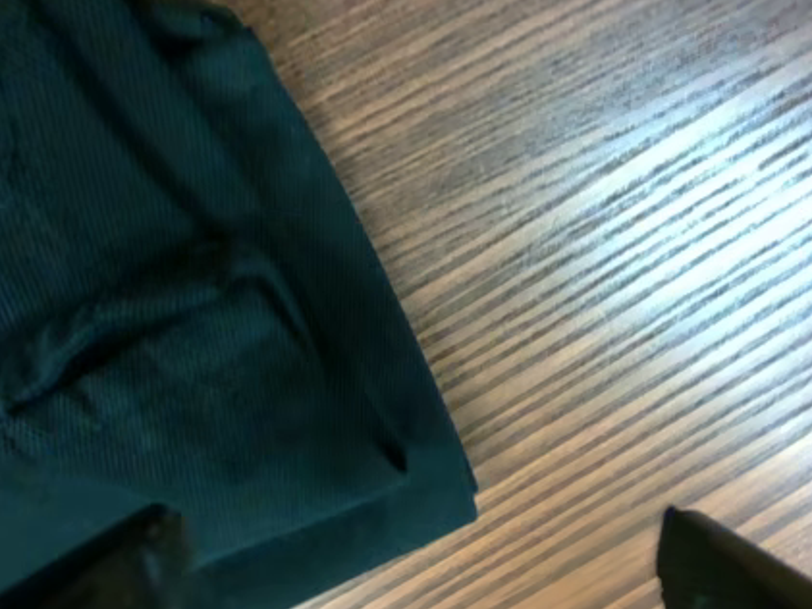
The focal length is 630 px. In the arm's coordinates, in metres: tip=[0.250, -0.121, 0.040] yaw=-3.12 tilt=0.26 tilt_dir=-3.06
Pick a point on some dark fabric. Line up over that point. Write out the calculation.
Dark fabric: at (112, 340)
Spot straight below the gripper: (367, 381)
Error right in the picture: about -0.049 m
Error up in the picture: about 0.016 m
Picture right, in the arm's axes = (cos(yaw), sin(yaw)) = (cos(-3.12), sin(-3.12)) = (-1.000, -0.022)
Picture up, in the arm's axes = (-sin(yaw), cos(yaw)) = (0.022, -1.000)
Move = error right * picture right + error up * picture up = -0.049 * (-1.000, -0.022) + 0.016 * (0.022, -1.000) = (0.049, -0.015) m
New position = tip + move = (0.250, -0.121) + (0.049, -0.015) = (0.299, -0.136) m
Distance to move = sqrt(0.049^2 + (-0.015)^2) = 0.051 m
Lined up before the move (within 0.02 m)? 0.051 >= 0.02, so no
